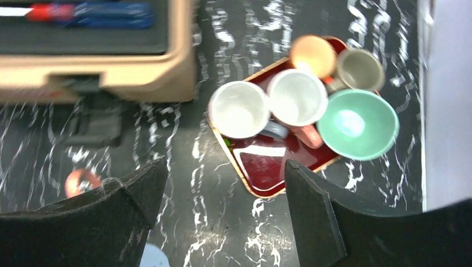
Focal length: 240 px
**Question:** To keep a napkin apart from the teal-green cup, which side of the photo, right or left, should it be placed on?
1) right
2) left
**Answer:** 2

**Question:** As a diptych made by cutting this image in two, which panel shows the teal-green cup, right or left?
1) left
2) right
**Answer:** 2

